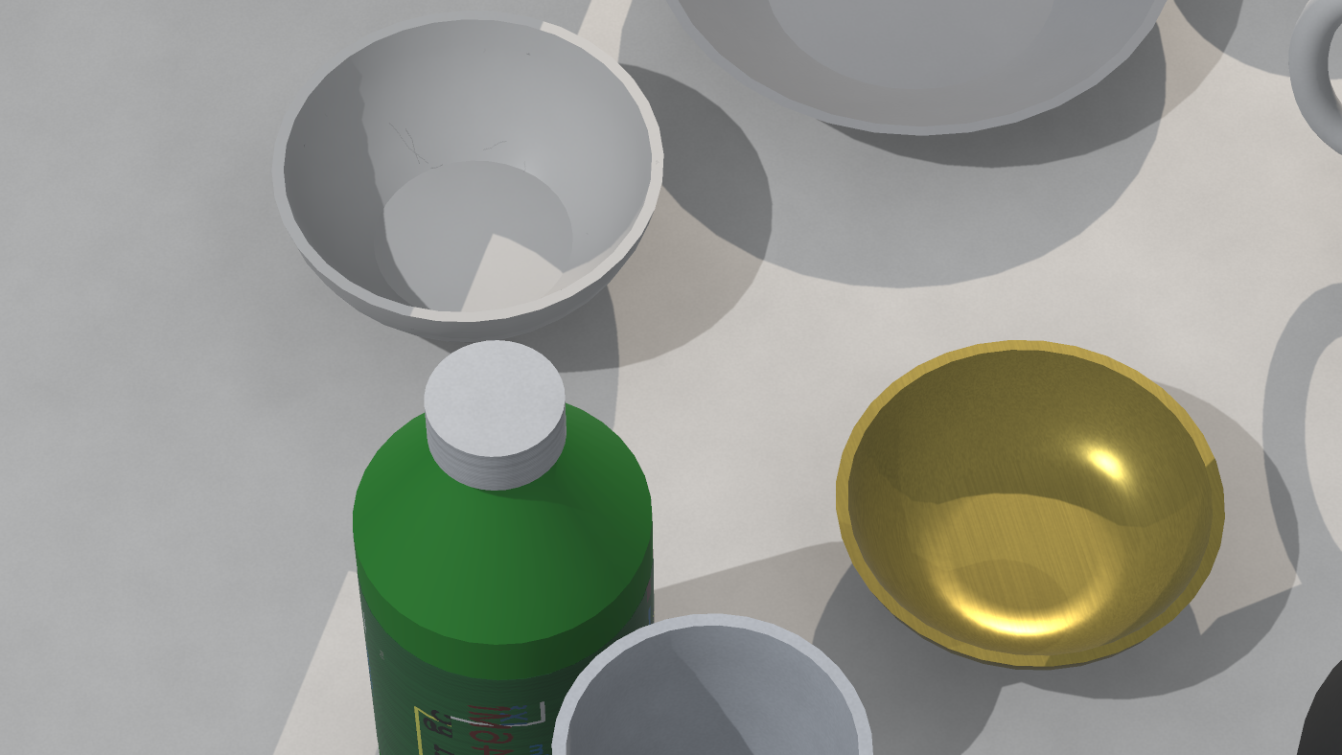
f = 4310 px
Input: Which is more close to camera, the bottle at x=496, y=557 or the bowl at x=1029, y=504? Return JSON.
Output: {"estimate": "bottle"}
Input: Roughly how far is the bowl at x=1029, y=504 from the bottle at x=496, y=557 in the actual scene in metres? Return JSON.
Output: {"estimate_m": 0.196}
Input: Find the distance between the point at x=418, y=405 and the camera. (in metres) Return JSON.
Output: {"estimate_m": 1.098}
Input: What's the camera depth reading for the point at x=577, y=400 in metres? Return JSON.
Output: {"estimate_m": 1.099}
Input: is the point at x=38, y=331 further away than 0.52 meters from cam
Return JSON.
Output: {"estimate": true}
